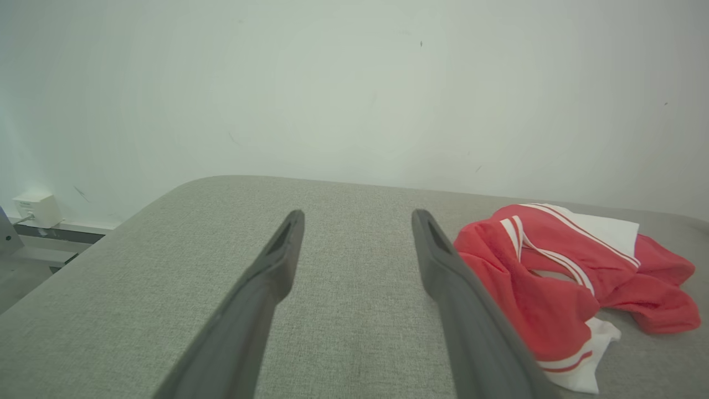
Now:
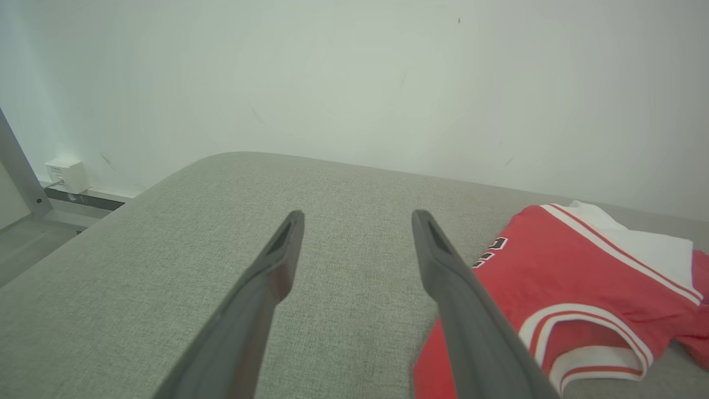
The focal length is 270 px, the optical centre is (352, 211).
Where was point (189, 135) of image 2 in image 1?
[166, 162]
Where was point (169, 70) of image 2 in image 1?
[144, 100]
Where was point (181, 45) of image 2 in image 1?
[155, 76]
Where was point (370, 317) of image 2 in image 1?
[355, 323]
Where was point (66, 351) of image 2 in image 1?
[63, 381]
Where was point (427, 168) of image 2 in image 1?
[401, 180]
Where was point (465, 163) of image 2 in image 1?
[435, 174]
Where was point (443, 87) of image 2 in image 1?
[410, 105]
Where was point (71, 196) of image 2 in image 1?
[42, 231]
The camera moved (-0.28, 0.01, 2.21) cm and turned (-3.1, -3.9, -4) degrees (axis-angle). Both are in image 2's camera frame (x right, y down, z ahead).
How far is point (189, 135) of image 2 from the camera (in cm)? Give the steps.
Match in image 1: (166, 162)
Lens distortion: small
Corrected for the turn = (166, 162) rotated by (3.1, 3.9, 4) degrees = (194, 137)
Shift in x = 194 - 189 = 5 px, too small to triangulate
Depth ~ 65.4 cm
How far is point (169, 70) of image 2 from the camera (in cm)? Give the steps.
Match in image 1: (144, 100)
Lens distortion: small
Corrected for the turn = (144, 100) rotated by (3.1, 3.9, 4) degrees = (176, 75)
Shift in x = 176 - 169 = 7 px, too small to triangulate
Depth ~ 58.6 cm
